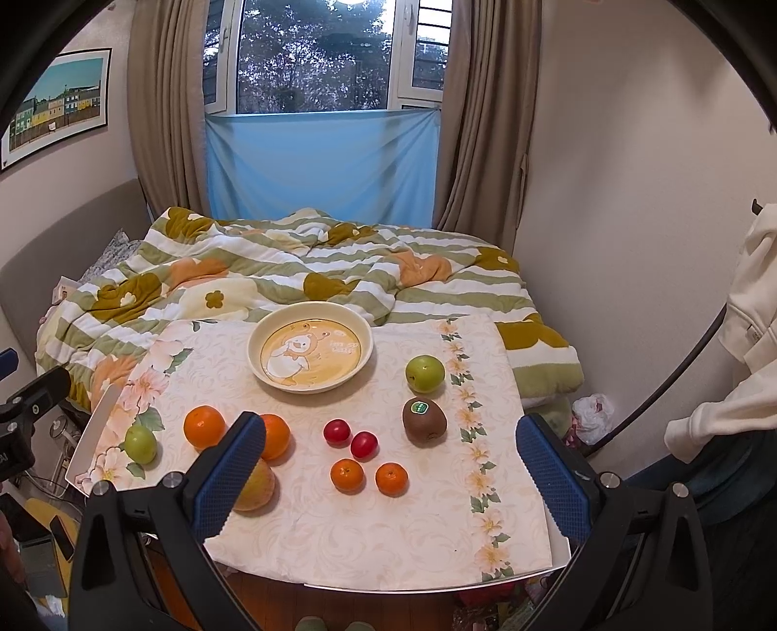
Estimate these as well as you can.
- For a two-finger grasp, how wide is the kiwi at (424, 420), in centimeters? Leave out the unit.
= 5.1
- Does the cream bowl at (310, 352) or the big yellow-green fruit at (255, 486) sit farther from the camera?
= cream bowl
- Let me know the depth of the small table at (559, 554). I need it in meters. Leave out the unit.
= 0.233
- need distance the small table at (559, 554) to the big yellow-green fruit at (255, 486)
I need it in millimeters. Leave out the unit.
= 353
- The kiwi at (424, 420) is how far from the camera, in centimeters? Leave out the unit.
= 34.6
